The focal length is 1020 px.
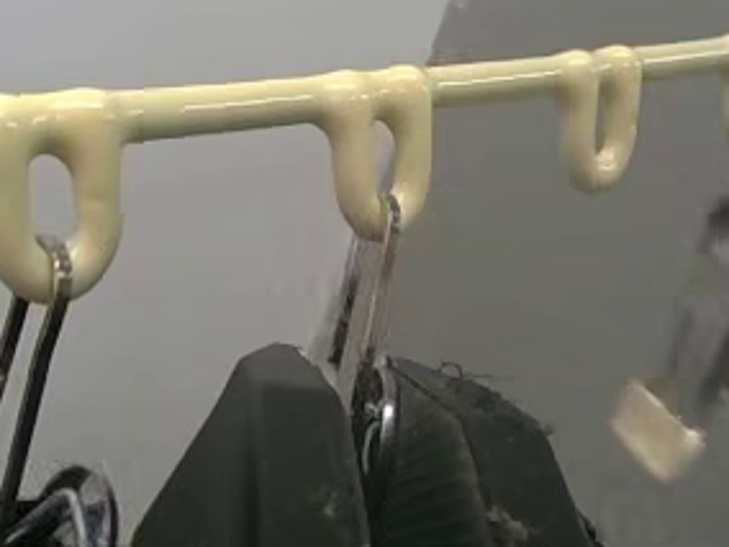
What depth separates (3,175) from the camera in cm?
9.0

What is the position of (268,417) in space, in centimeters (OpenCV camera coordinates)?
(-0.8, 1.1, 7.9)

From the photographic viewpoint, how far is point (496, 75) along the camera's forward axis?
132 millimetres

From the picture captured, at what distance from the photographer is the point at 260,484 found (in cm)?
7.1

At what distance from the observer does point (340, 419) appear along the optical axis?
0.08m

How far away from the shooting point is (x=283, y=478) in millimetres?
72

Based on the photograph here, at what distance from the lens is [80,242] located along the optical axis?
10.2 centimetres

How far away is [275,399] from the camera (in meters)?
0.08

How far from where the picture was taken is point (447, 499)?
0.247ft

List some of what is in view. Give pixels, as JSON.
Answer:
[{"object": "clip", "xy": [363, 324]}]
